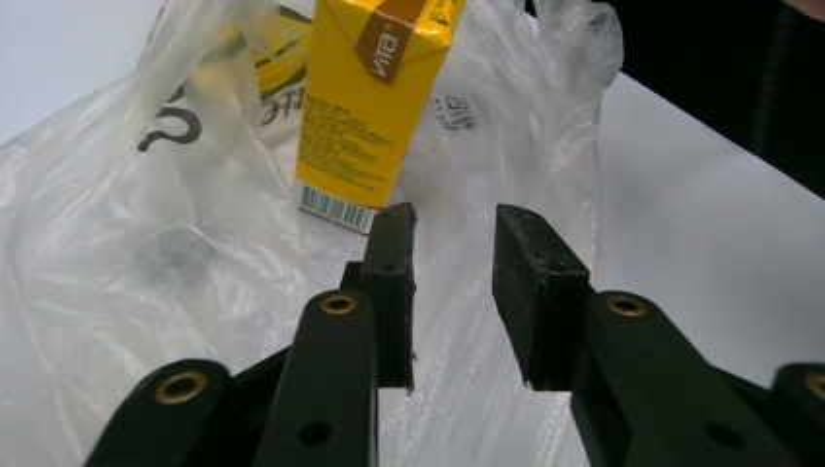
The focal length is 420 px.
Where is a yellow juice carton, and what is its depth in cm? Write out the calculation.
Location: (376, 96)
Opposite edges: (305, 80), (418, 118)
Size in pixels = √((418 - 305)² + (118 - 80)²) = 119 px
Actual size ≈ 3.9 cm
Depth = focal length × actual size / size in pixels = 420 × 3.9 / 119 = 13.8 cm
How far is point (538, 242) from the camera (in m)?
0.09
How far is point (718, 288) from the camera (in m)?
0.25
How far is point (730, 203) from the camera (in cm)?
29.5
